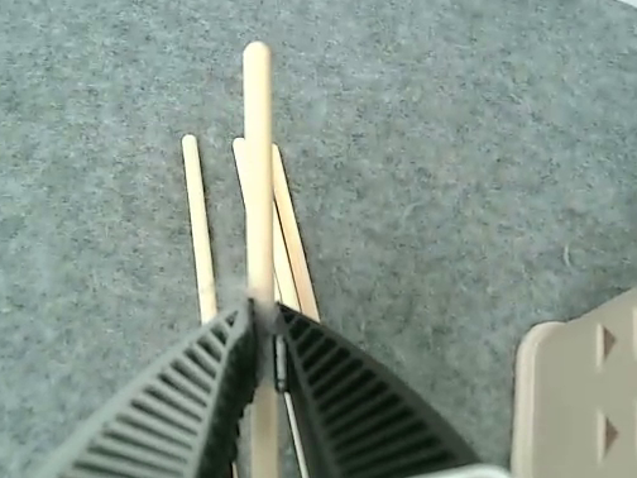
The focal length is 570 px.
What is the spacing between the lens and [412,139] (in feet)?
0.800

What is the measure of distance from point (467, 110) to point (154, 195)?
14.2 cm

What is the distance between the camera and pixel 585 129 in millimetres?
267

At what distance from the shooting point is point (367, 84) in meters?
0.252

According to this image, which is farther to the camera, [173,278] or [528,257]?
[528,257]

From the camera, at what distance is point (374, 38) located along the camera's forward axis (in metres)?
0.264

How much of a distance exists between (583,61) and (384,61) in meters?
0.106

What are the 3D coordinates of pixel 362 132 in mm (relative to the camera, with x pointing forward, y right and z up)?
(240, 18, 45)

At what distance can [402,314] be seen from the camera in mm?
209

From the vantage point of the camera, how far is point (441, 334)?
0.684ft

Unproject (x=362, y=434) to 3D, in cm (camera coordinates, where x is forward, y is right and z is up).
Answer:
(9.0, 0.7, -3.1)

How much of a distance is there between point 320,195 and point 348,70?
0.066 meters

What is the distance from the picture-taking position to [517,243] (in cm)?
23.2

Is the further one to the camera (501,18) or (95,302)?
(501,18)

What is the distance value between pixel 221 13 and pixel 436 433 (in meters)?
0.216

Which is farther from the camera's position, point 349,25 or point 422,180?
point 349,25

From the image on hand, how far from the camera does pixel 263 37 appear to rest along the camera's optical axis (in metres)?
0.250

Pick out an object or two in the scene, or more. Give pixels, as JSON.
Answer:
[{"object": "held chopstick", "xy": [255, 167]}]
